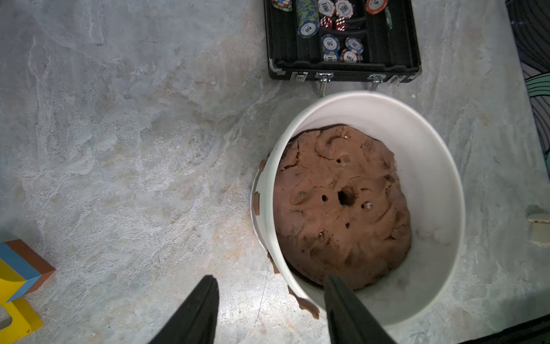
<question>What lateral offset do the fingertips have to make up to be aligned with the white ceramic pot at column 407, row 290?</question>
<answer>5.3 in to the right</answer>
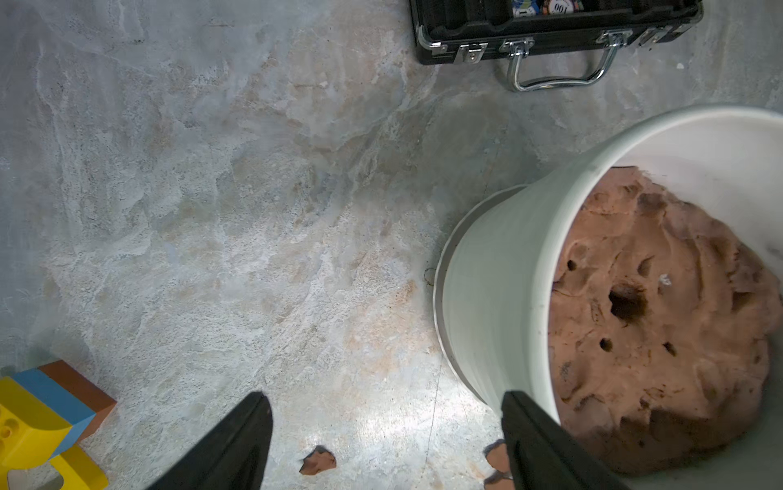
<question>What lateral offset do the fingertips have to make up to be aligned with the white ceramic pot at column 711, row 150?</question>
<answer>7.3 in to the right</answer>
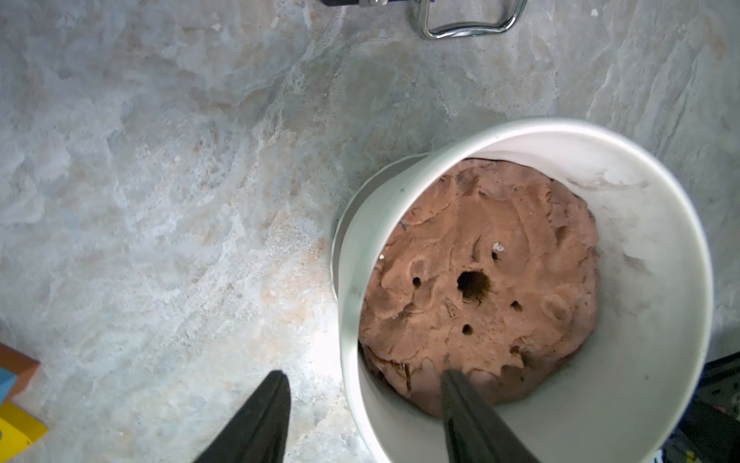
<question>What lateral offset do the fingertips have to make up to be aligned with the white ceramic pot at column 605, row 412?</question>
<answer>5.9 in to the right</answer>
